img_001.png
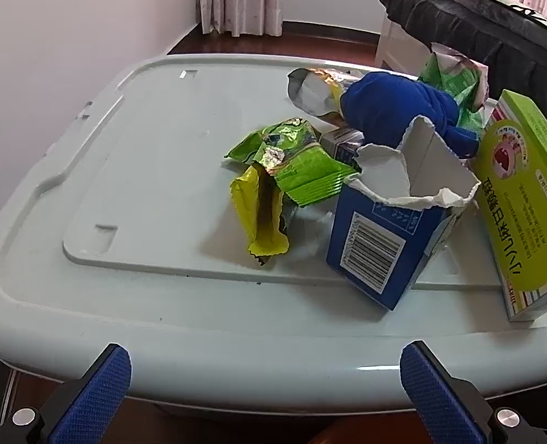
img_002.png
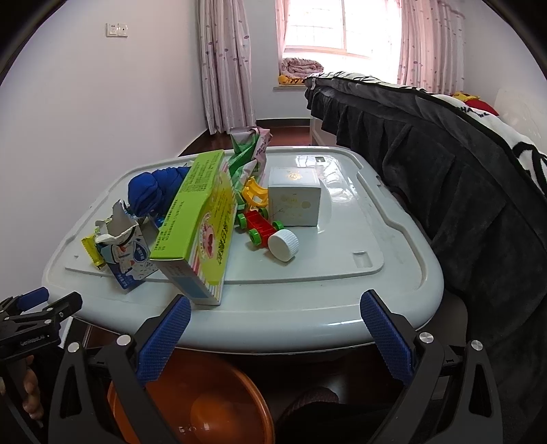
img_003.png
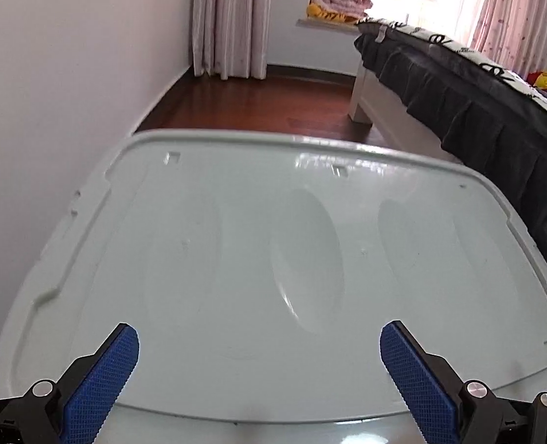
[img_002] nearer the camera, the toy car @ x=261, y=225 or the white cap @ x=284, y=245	The white cap
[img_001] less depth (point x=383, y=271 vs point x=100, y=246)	Point x=383, y=271
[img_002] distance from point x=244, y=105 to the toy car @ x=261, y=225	76 in
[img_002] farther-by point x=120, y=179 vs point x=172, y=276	12 in
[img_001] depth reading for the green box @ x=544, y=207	6 in
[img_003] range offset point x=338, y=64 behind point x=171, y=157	62 in
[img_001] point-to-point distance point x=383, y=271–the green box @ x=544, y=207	4 in
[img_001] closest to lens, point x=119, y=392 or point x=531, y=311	Point x=119, y=392
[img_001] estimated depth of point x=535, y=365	6 in
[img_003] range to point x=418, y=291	10 in
